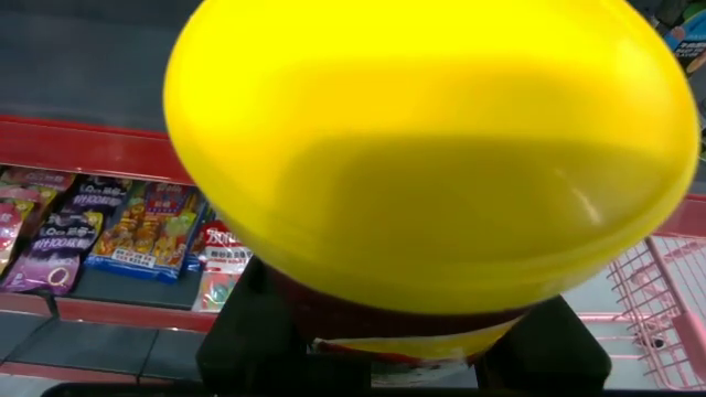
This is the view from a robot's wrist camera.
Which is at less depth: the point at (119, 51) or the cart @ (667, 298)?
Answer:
point at (119, 51)
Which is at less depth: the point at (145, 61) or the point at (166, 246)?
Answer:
point at (145, 61)
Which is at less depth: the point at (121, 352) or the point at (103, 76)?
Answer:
point at (103, 76)
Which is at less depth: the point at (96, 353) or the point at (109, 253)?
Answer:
point at (109, 253)
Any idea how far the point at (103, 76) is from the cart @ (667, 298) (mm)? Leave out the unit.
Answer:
708
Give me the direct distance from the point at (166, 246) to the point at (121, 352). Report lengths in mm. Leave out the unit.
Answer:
476
